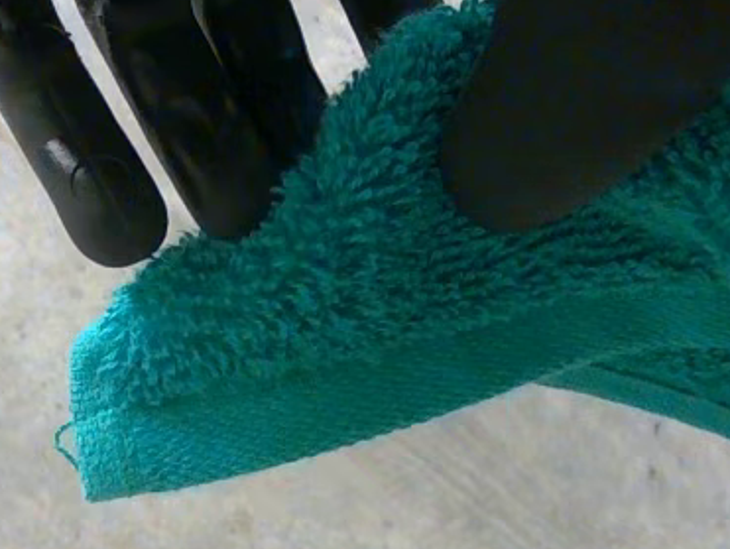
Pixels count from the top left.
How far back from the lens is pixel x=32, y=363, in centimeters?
approx. 62.0 cm
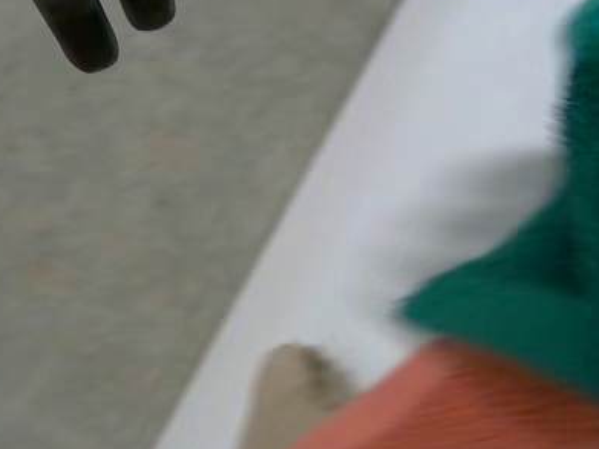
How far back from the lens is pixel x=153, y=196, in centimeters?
approx. 53.1 cm
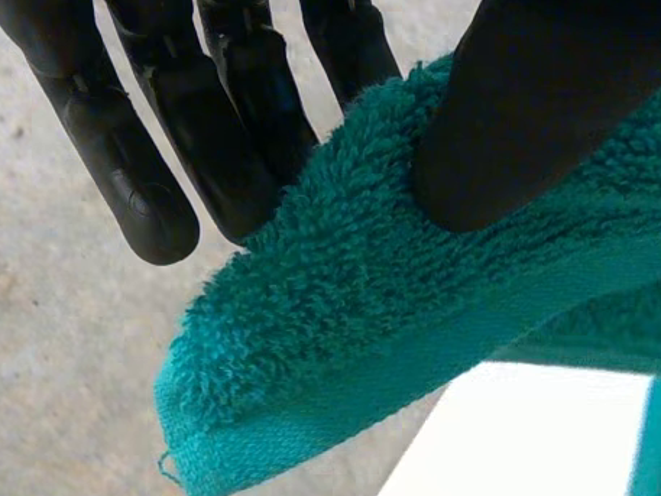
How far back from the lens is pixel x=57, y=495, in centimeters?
approx. 49.6 cm
